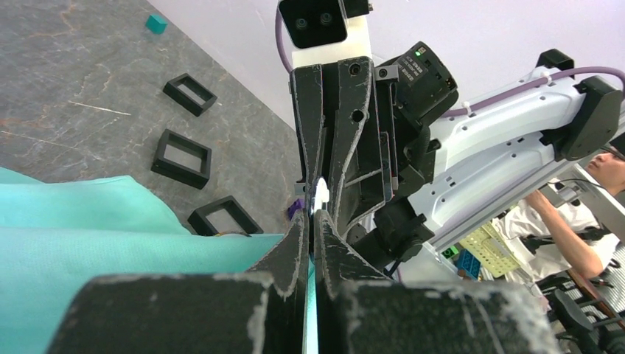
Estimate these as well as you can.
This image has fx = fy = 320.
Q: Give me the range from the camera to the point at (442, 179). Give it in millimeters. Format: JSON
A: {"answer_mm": 457}
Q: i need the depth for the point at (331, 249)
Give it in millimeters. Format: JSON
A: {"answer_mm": 96}
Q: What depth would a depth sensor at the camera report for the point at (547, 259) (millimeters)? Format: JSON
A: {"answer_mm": 1415}
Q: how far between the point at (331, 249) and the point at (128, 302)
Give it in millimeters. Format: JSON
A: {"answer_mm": 69}
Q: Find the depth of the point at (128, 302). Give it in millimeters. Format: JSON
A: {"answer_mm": 32}
